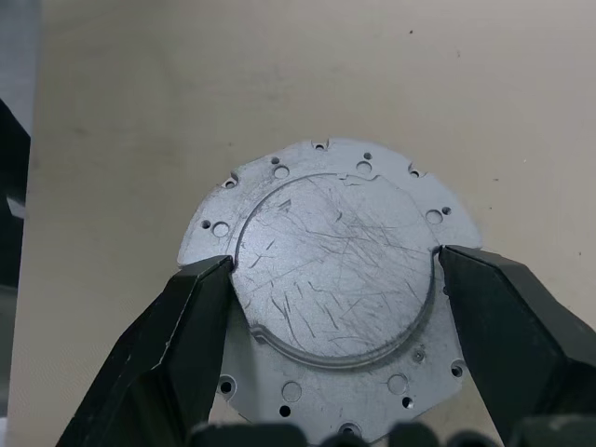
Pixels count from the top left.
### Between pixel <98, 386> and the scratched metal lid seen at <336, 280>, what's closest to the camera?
pixel <98, 386>

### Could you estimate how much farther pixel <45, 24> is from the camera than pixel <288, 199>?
approx. 0.122 m

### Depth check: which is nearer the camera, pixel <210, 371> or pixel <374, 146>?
pixel <210, 371>

